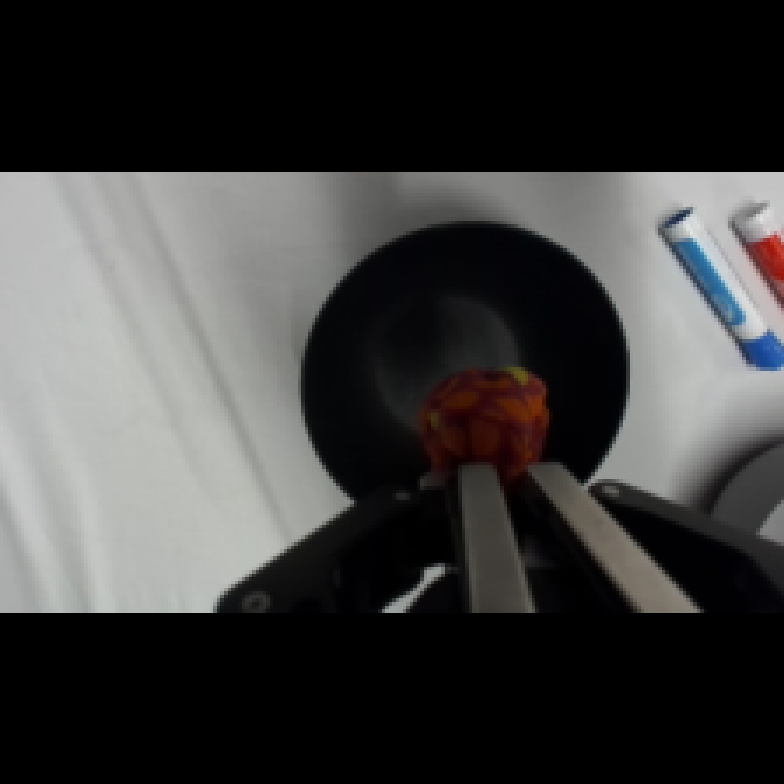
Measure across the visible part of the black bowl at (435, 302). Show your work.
Actual span ~ 16.7 cm
Edge pixels: (307, 369), (625, 344)
Span in the image = sqrt((625 - 307)**2 + (369 - 344)**2) = 319 px
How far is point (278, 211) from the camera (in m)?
0.26
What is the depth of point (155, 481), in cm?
29.8
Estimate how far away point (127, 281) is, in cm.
26.4
